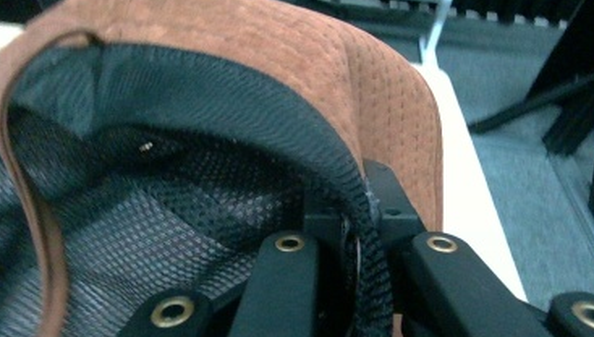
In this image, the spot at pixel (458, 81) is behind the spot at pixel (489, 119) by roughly 0.3 m.
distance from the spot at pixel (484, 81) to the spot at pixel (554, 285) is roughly 1.0 m
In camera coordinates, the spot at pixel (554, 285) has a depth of 0.9 m.
